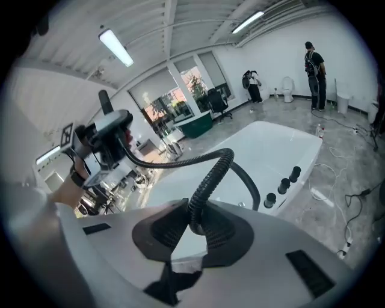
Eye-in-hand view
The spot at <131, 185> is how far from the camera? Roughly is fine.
The depth is 2.7 m.
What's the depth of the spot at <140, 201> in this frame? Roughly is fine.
The camera is 1.8 m from the spot at <140, 201>.
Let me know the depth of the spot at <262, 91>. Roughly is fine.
Approximately 2.7 m.
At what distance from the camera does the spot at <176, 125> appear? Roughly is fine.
Roughly 3.0 m from the viewpoint.
